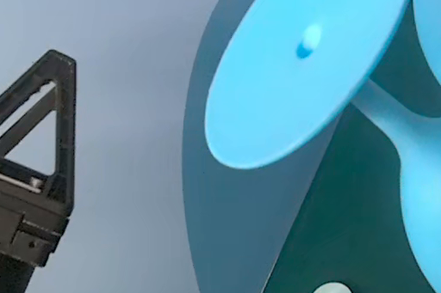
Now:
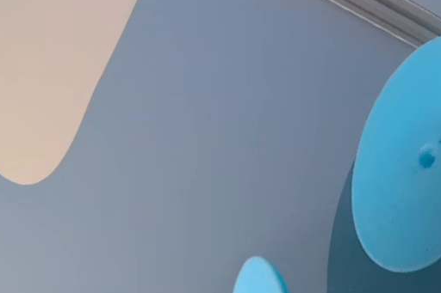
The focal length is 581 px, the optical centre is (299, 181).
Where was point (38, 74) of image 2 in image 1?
out of view
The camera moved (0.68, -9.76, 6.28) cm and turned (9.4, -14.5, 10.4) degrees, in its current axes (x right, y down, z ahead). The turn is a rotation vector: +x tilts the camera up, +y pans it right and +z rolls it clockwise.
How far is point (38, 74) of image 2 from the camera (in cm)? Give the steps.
Match in image 1: out of view, so can't triangulate
Depth ~ 61.0 cm
